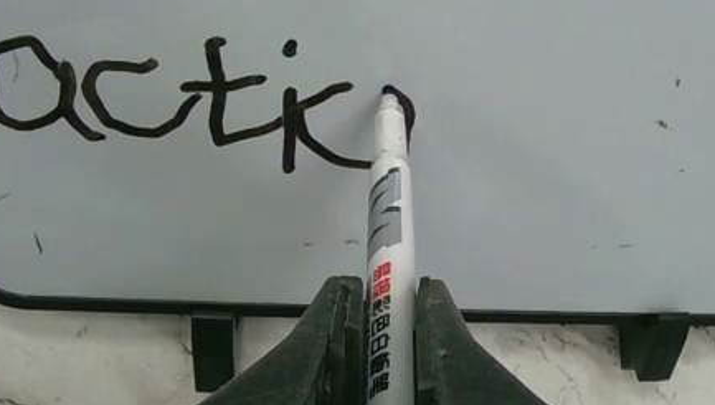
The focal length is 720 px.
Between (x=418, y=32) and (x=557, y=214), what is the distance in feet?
0.253

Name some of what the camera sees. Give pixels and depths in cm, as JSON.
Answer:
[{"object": "marker", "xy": [387, 199], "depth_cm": 16.0}]

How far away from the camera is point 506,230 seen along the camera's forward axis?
22.8 cm

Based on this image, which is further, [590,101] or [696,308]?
[696,308]

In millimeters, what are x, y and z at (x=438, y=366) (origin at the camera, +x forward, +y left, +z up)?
(95, -11, -22)

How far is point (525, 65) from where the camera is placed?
195 millimetres

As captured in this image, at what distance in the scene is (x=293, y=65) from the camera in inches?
7.62

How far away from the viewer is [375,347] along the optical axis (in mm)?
127

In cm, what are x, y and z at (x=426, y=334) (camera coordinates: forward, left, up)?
(10.9, -1.1, -2.0)

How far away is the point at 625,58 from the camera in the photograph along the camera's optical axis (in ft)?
0.639

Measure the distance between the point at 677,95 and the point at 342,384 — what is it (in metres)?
0.152

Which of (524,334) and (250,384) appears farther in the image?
(524,334)

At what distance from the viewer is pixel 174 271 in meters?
0.231

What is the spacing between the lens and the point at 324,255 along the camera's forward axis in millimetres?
230

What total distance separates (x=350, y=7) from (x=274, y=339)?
128mm

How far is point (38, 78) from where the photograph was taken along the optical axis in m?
0.193

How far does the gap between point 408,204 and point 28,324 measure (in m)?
0.158

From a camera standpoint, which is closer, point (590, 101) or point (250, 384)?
point (250, 384)
